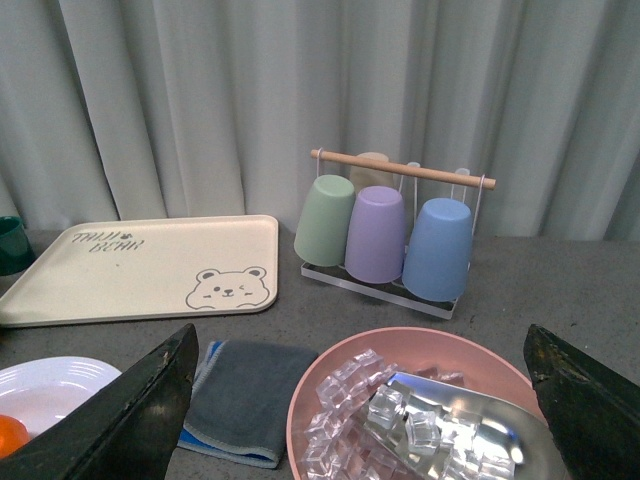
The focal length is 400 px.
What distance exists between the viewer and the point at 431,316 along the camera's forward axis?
53.5 cm

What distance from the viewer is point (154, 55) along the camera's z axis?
23.28 inches

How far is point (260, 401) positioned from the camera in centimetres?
40.2

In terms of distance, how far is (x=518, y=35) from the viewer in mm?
596

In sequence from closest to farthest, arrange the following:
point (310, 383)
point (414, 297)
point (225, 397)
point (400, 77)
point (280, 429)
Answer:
1. point (310, 383)
2. point (280, 429)
3. point (225, 397)
4. point (414, 297)
5. point (400, 77)

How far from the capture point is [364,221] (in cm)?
47.3

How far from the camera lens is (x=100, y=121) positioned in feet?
1.994

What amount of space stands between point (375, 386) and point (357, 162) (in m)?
0.323

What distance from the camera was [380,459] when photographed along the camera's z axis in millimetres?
302

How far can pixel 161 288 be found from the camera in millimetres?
581

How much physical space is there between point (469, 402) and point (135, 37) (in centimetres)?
64.4

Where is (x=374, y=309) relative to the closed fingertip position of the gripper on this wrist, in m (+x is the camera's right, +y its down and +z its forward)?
(0.067, 0.067, 0.449)

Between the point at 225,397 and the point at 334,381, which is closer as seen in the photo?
the point at 334,381

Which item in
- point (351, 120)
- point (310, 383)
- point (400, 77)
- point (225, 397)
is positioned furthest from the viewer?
point (351, 120)

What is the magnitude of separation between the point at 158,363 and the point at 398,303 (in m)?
0.492

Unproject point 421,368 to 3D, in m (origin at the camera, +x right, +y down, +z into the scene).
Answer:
(0.092, 0.113, 0.363)

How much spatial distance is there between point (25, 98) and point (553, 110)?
2.657 feet

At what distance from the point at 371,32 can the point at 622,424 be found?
2.013 ft

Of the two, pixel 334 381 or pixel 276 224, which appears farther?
pixel 276 224

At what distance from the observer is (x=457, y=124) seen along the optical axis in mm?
643

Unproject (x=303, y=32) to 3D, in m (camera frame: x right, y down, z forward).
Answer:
(-0.024, -0.297, 0.554)

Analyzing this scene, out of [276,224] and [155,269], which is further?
[276,224]

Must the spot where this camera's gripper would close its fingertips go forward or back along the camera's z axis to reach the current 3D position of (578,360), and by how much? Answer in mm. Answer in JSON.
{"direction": "back", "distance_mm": 17}

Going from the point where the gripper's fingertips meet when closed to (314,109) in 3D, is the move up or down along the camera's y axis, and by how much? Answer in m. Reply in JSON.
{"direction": "up", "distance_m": 0.233}

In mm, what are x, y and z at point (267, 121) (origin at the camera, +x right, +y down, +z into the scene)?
(-85, -199, 642)

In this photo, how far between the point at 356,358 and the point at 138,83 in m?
0.546

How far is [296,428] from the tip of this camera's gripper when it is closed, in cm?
22.7
